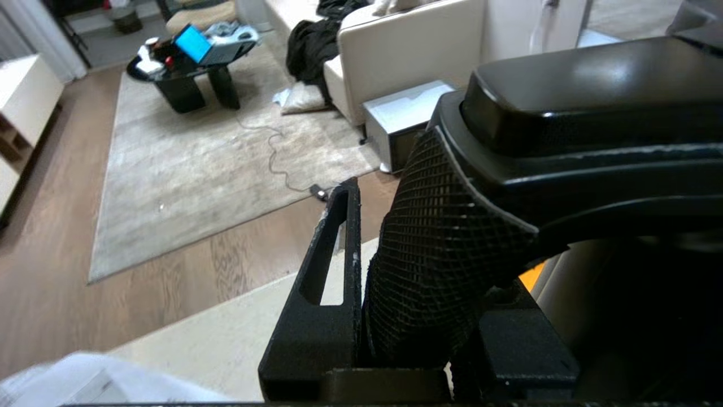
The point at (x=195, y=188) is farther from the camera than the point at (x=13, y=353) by 0.59 m.
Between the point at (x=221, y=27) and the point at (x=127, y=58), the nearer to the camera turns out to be the point at (x=221, y=27).
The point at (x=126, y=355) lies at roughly 0.50 m from the camera.
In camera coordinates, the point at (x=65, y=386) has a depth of 0.47 m.
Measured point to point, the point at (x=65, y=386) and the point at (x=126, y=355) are 0.07 m apart.
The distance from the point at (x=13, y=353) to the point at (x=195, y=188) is 1.03 m.
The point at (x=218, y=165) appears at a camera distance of 2.18 m.
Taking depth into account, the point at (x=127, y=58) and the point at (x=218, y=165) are 2.60 m apart.
